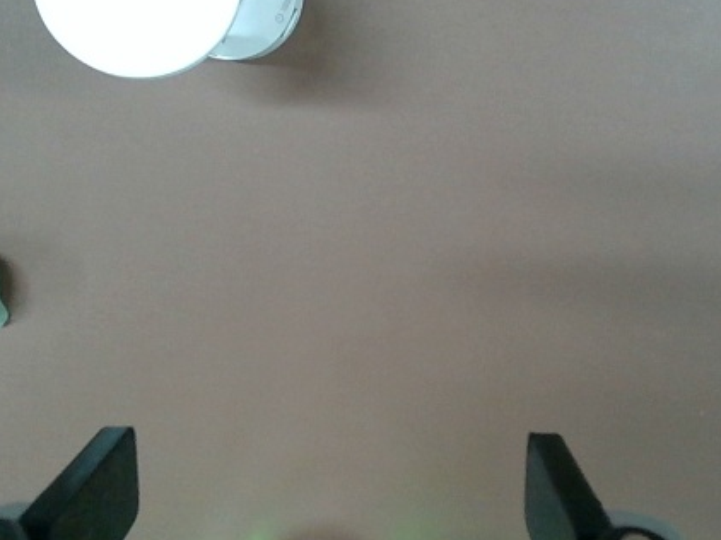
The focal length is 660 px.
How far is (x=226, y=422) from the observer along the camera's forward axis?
71.3 centimetres

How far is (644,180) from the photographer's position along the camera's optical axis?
60.3 centimetres

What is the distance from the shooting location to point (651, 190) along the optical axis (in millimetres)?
605

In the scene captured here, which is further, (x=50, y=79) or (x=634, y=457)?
(x=634, y=457)

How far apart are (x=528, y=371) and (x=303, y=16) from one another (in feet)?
1.33

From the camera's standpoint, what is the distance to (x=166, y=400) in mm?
710

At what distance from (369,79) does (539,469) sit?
50.1cm

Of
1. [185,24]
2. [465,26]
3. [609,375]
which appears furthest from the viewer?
[609,375]

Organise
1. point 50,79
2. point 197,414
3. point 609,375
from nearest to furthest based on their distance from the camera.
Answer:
point 50,79 < point 609,375 < point 197,414

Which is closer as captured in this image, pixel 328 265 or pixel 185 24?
pixel 185 24

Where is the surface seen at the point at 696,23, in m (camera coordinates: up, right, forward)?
(0.216, 0.294, 0.556)

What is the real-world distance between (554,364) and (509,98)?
26.8cm

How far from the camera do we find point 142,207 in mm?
646

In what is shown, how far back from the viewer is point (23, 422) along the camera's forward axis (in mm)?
731

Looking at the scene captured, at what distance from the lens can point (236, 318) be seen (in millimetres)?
675

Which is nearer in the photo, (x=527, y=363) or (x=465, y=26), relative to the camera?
(x=465, y=26)

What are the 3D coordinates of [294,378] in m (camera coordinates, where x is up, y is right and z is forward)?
(-0.110, -0.067, 0.691)

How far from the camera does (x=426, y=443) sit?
70.4 cm

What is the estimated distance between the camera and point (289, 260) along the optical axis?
652mm

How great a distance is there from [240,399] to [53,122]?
13.01 inches

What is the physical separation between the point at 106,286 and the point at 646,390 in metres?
0.55

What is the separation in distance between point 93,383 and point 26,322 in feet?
0.30

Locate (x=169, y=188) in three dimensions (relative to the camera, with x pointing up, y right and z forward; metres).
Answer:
(0.079, -0.184, 0.638)
